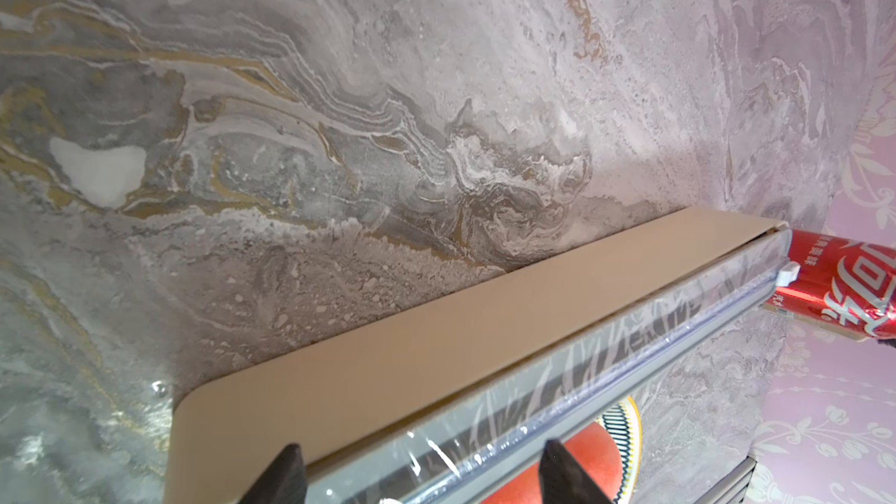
Scanning sideways across the image, starting from which edge, right or left, would the red can located at column 867, row 288 turn up later?
Answer:
left
Judged from the camera's view, is the sentence 'the red can located at column 867, row 288 is not on the gripper's right' false or true?
Answer:
false
